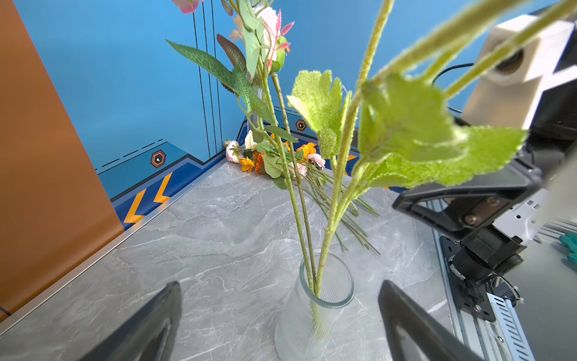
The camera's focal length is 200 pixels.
**Question:** Are the camera and the spot at (157,321) less than 0.03m apart? Write 1 for yes and 0 for no.
**Answer:** 0

**Question:** How distant is the spot at (163,207) from the spot at (476,184)?
**Answer:** About 0.640m.

**Question:** Say the depth of the spot at (46,249).
**Answer:** About 0.379m.

**Question:** what's the real distance the spot at (46,249) to the spot at (203,263)
**Answer:** About 0.281m.

**Question:** Looking at this photo, would you say the spot at (316,190) is nearer to the camera than the spot at (203,263)? Write 1 for yes and 0 for no.
**Answer:** 0

**Question:** The spot at (216,112) is less than 0.31m from camera, true? Write 1 for yes and 0 for no.
**Answer:** 0

**Question:** i need the depth for the spot at (476,184)
**Answer:** About 0.140m.

**Question:** Is the spot at (163,207) less than 1m out from the lens? Write 1 for yes and 0 for no.
**Answer:** 1

